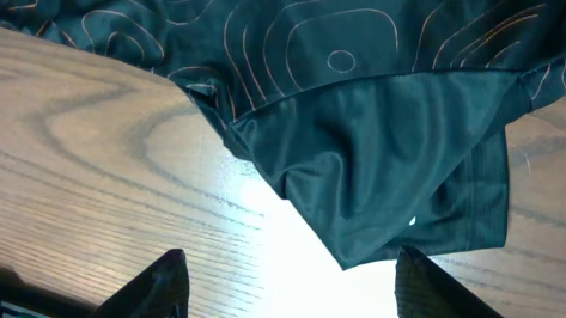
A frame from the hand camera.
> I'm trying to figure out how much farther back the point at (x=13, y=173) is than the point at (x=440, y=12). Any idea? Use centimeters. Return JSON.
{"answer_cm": 14.6}
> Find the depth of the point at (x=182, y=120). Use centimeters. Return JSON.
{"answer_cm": 27.3}
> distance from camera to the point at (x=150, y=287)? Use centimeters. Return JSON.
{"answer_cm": 7.5}
